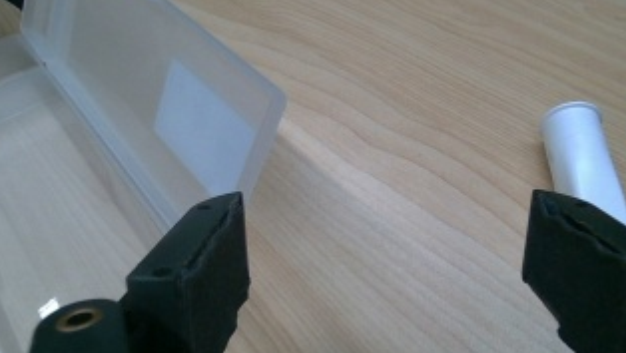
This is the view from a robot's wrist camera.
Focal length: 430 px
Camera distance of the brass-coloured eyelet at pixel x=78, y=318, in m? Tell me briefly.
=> The camera sees the brass-coloured eyelet at pixel x=78, y=318 at a depth of 0.067 meters.
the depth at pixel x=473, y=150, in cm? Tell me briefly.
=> The camera sees pixel x=473, y=150 at a depth of 20.3 centimeters.
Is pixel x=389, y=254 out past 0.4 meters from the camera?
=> no
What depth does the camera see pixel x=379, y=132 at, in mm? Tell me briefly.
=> In camera coordinates, pixel x=379, y=132 has a depth of 216 millimeters.
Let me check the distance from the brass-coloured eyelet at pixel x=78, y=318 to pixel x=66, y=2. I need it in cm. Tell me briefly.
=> The brass-coloured eyelet at pixel x=78, y=318 and pixel x=66, y=2 are 21.1 centimeters apart.
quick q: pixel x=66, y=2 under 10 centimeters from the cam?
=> no
